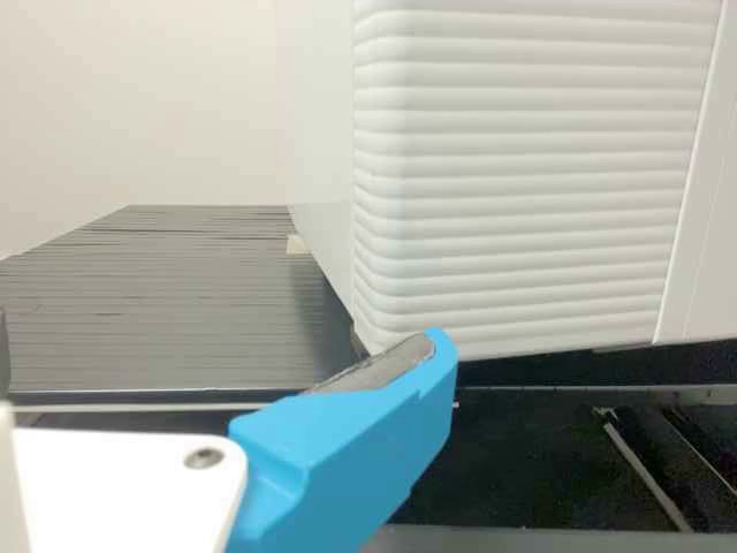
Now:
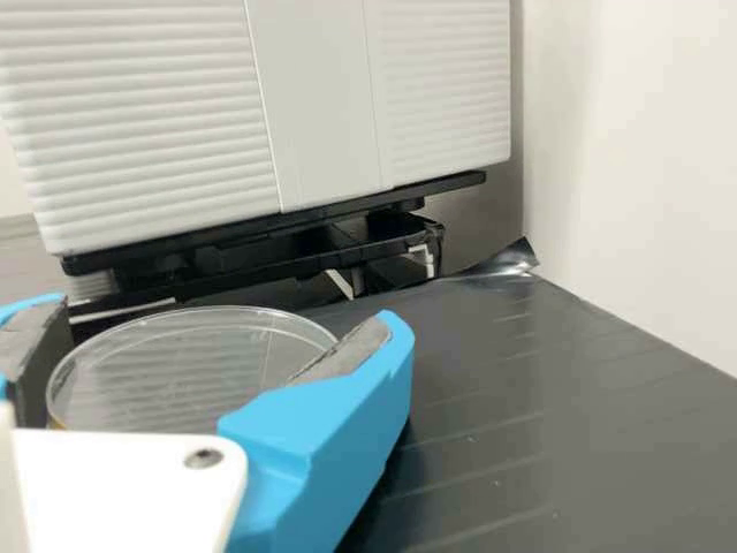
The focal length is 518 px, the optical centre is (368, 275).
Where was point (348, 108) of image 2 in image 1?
out of view
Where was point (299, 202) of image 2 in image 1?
[687, 334]
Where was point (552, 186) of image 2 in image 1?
out of view
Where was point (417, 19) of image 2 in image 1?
out of view
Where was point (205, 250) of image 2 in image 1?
hidden
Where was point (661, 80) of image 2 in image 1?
out of view
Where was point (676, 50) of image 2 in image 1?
out of view
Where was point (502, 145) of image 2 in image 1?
out of view
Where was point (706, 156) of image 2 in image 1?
out of view
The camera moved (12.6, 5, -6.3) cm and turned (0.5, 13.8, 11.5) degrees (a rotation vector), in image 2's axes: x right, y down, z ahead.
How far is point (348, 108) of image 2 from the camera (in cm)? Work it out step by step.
In image 1: out of view, so can't triangulate
Depth by eye ≈ 31.5 cm
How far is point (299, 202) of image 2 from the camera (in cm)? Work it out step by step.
In image 1: (687, 334)
Lens distortion: small
Corrected for the turn = (687, 334) rotated by (-0.5, -13.8, -11.5) degrees = (540, 286)
Shift in x = 540 - 299 = 241 px
Pixels from centre = 540 - 368 = 172 px
Depth = (focal length * move right - pixels from centre * move ahead) / shift = (518 * 12.6 - 172 * (-6.3)) / 241 = (6526.8 - (-1083.6)) / 241 = 7610.4 / 241 = 31.6 cm
